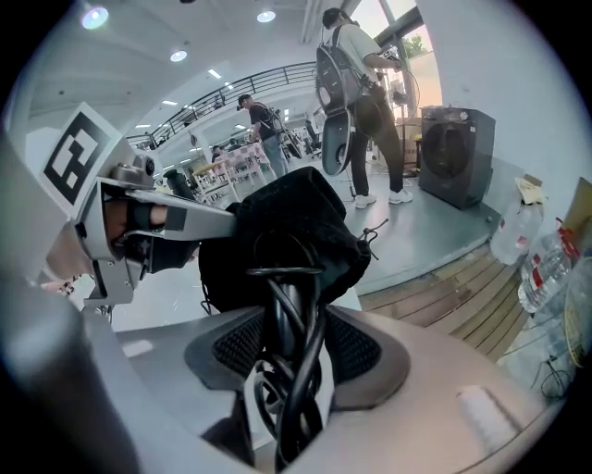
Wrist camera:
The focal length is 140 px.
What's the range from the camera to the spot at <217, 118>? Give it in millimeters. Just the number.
3821
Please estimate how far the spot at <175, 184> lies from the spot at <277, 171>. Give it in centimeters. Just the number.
206.1
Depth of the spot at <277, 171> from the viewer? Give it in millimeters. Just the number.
2097
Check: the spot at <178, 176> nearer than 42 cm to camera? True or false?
true
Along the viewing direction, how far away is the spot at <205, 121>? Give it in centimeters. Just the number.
376.7
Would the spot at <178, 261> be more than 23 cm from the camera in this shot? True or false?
false
